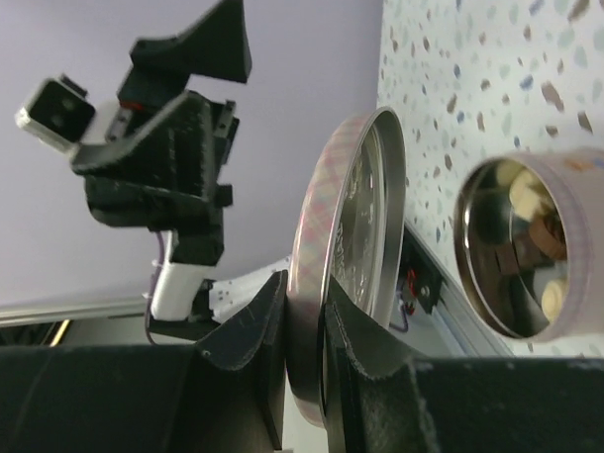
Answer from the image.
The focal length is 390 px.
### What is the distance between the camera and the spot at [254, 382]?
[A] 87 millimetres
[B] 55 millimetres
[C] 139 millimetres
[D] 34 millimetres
B

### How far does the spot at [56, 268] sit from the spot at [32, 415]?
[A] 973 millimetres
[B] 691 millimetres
A

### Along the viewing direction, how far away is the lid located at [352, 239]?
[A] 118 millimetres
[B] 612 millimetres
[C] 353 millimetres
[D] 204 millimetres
D

